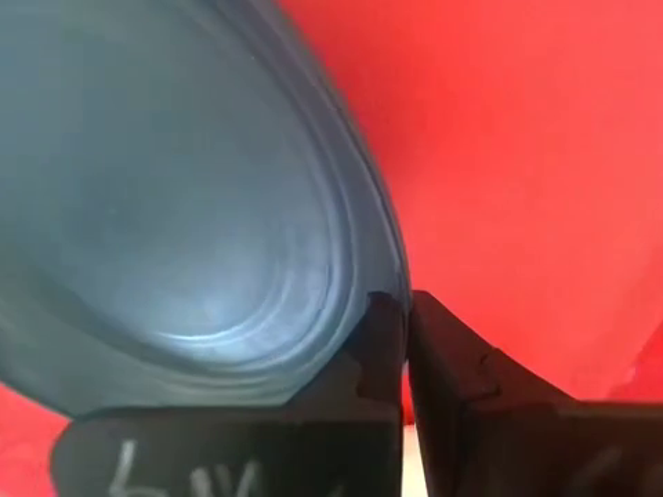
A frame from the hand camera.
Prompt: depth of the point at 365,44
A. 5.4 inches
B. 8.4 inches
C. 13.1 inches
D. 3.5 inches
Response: A.

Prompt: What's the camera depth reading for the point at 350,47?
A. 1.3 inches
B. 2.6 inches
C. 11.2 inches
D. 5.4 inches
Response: D.

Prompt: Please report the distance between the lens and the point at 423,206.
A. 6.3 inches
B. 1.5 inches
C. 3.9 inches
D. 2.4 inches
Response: A.

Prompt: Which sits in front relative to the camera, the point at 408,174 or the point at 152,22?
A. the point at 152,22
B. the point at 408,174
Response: A.

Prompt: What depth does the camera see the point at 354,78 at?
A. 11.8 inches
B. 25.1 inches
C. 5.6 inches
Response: C.

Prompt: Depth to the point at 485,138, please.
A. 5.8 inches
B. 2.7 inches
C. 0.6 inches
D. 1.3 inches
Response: A.

